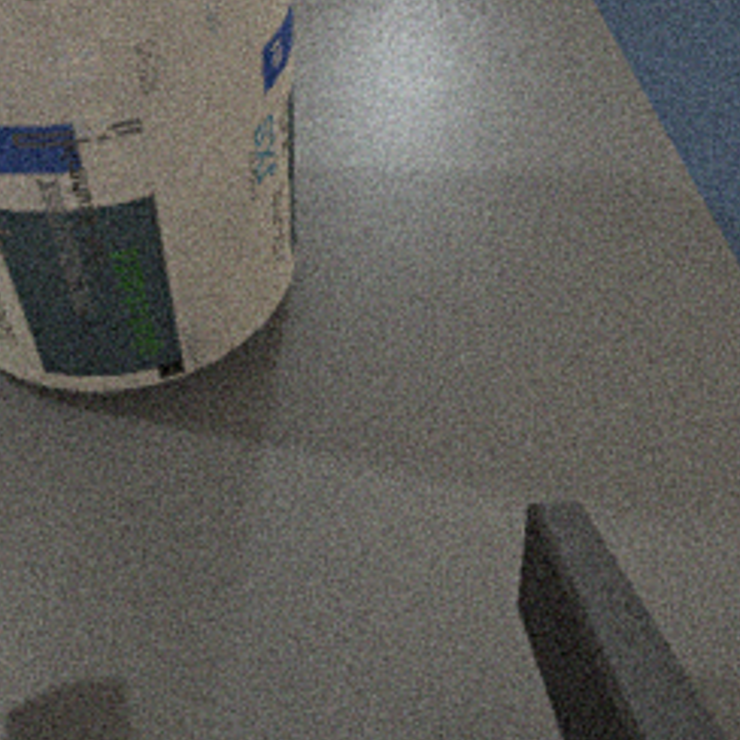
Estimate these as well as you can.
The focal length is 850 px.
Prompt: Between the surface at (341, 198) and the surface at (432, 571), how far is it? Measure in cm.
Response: approx 8.4 cm

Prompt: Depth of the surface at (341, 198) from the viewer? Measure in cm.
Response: Looks like 17.9 cm.

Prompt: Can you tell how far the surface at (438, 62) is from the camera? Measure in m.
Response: It's about 0.213 m away.

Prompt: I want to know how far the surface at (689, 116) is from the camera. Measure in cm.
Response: That's 20.5 cm.

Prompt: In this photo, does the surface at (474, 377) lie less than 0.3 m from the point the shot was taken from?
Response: Yes.

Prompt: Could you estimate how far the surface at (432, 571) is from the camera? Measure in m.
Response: The surface at (432, 571) sits about 0.131 m away.

